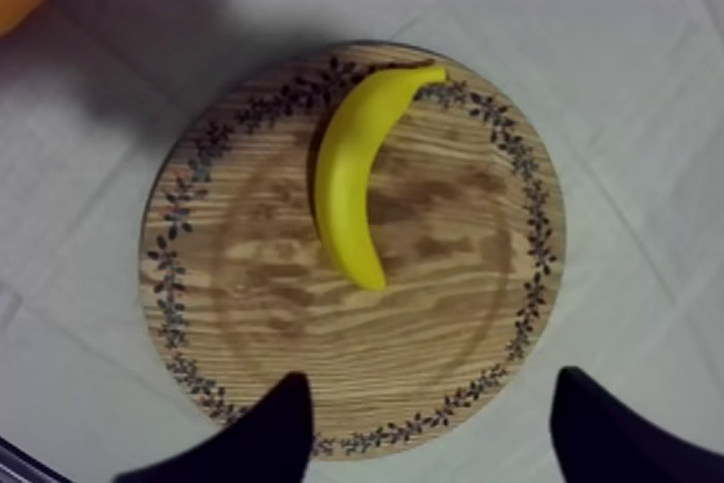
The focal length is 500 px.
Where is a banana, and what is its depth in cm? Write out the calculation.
Position in the image: (350, 178)
Opposite edges: (334, 262), (391, 68)
Size in the image = √((391 - 334)² + (262 - 68)²) = 202 px
Real size ≈ 12.8 cm
Depth = focal length · real size / size in the image = 500 · 12.8 / 202 = 31.7 cm
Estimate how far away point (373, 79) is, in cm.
29.4
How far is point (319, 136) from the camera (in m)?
0.311
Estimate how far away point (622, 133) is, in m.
0.408
